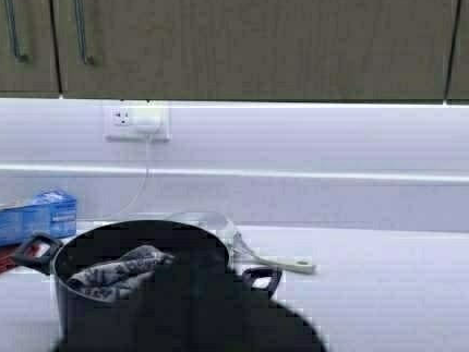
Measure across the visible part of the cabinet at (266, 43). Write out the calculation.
Actual size ≈ 41.5 cm
Opposite edges: (59, 43), (451, 43)
Apparent size = 451 - 59 = 392 px
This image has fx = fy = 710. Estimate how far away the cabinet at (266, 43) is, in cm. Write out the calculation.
Distance = focal length × actual size / apparent size = 710 × 41.5 / 392 = 75.2 cm
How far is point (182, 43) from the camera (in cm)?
74.2
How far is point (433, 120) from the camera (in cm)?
108.1
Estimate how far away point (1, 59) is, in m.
0.780
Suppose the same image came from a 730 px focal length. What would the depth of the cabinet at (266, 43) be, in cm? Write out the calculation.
Distance = focal length × actual size / apparent size = 730 × 41.5 / 392 = 77.3 cm
